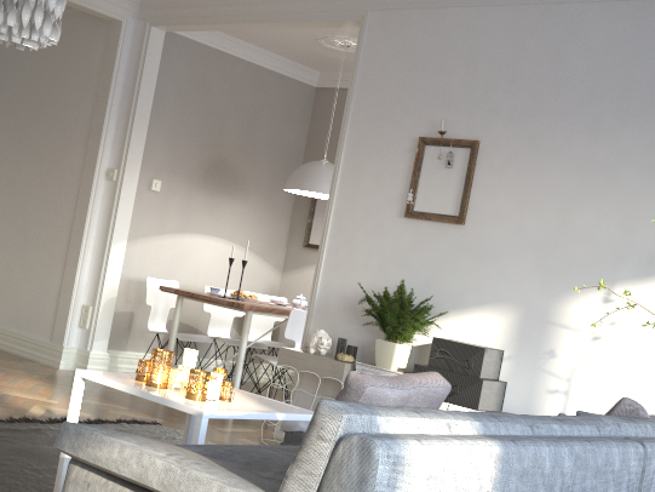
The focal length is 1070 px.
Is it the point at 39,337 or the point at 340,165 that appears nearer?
the point at 340,165

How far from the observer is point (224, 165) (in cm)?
886

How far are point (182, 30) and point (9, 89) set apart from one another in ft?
5.88

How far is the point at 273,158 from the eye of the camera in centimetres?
930

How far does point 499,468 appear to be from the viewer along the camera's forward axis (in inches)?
111

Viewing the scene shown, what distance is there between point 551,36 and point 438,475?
3.74 meters

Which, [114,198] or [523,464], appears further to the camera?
[114,198]

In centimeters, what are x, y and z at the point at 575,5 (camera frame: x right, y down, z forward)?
(129, -125, 576)

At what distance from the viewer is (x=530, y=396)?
5.61m

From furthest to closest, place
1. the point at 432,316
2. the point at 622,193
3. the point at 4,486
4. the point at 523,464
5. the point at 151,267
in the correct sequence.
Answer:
1. the point at 151,267
2. the point at 432,316
3. the point at 622,193
4. the point at 4,486
5. the point at 523,464

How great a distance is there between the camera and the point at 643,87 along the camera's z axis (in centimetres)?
547

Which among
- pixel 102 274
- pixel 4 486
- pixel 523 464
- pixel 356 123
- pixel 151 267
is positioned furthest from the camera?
pixel 151 267

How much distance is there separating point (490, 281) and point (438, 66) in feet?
4.28

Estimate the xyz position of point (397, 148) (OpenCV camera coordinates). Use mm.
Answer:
(405, -568, 6337)

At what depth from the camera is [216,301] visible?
7279 mm

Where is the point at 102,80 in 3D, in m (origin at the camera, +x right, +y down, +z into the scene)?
(-1.68, -1.23, 7.92)

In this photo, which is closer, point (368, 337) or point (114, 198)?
point (368, 337)

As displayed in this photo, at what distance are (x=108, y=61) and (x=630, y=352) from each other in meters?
4.44

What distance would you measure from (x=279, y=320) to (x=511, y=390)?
3.78 m

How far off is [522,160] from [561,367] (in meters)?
1.12

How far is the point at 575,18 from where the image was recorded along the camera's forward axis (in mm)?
5749

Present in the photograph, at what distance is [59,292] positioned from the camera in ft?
26.0

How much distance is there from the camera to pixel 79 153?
26.2 feet
